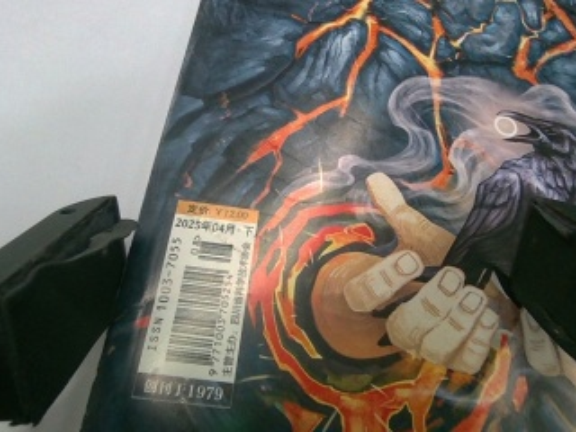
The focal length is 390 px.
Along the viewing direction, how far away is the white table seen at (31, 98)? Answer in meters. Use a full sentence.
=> The camera is separated from the white table seen at (31, 98) by 0.11 m.
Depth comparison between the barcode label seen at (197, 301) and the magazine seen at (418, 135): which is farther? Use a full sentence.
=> As for the barcode label seen at (197, 301) and the magazine seen at (418, 135), the farther away is the magazine.
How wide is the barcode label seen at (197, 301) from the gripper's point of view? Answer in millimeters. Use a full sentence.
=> To fit around the barcode label seen at (197, 301), the fingers should spread 18 mm.
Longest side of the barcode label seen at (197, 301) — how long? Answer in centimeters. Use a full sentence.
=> The span of the barcode label seen at (197, 301) along its longest direction is 4 cm.
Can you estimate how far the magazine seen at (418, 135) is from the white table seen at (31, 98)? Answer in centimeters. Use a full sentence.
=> The white table seen at (31, 98) and the magazine seen at (418, 135) are 11 cm apart.
